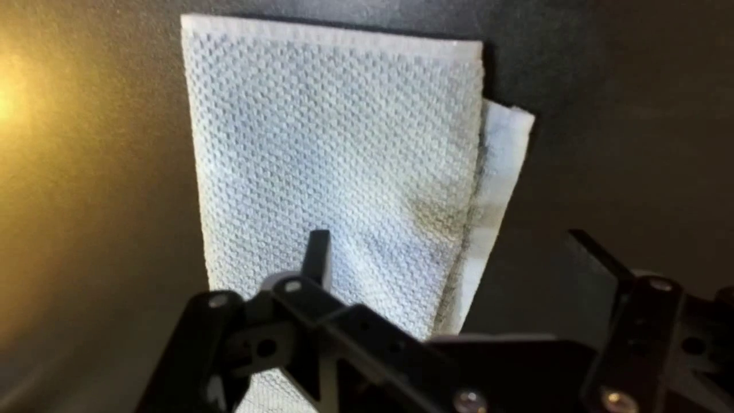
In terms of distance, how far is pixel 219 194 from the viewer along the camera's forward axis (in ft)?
0.736

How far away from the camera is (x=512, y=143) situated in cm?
19.8

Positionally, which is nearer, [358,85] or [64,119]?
[358,85]

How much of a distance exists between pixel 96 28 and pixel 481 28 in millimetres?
208

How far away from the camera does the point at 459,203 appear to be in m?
0.212

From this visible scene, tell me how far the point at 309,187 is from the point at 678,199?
0.179m

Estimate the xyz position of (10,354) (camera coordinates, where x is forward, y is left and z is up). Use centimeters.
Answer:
(43.7, 37.3, -15.2)

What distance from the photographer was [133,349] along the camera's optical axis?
0.375 metres

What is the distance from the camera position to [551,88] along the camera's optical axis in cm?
18.9

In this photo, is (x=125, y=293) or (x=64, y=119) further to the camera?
(x=125, y=293)

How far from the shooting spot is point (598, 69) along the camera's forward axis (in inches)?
7.14

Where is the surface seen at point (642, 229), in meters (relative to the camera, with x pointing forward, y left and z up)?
(0.209, -0.135, -0.011)

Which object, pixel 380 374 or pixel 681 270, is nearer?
pixel 380 374

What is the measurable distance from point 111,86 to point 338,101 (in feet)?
0.487

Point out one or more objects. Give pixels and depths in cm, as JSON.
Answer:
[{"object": "towel", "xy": [327, 137], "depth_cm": 21.1}]

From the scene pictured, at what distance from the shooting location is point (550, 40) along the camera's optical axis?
0.590 feet

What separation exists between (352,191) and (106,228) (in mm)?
205

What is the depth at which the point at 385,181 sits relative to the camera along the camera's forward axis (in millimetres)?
214
